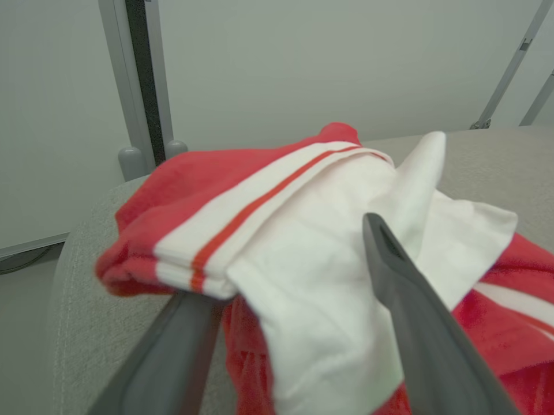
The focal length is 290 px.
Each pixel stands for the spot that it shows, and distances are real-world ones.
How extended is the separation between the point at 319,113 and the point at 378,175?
57.6 centimetres

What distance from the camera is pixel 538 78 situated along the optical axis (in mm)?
784

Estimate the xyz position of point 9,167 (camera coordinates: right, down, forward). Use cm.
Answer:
(-41.8, -6.3, 46.7)

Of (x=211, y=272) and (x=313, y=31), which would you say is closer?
(x=211, y=272)

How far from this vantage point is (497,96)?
91.2 cm

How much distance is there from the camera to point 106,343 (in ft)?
0.560

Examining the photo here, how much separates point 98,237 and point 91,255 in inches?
0.69

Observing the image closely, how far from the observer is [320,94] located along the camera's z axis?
24.55 inches

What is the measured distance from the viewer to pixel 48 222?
0.553 meters

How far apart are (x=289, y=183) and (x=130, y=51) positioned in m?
0.461

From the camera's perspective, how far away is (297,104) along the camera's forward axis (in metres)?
0.619

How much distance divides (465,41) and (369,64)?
0.327m

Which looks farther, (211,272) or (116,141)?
(116,141)

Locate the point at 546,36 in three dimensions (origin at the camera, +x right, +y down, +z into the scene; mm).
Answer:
(826, -531, 732)

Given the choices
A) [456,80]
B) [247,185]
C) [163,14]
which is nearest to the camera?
[247,185]

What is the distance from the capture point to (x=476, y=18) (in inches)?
25.54

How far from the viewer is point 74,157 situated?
1.644 feet

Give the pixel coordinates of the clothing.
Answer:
(312, 288)
